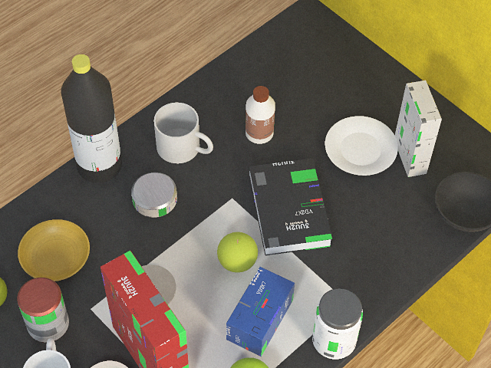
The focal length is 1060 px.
the box at [260, 311] depth value: 6.0 ft
the bowl at [465, 201] observed depth: 6.6 ft
measured depth of the bottle at [91, 122]: 6.2 ft
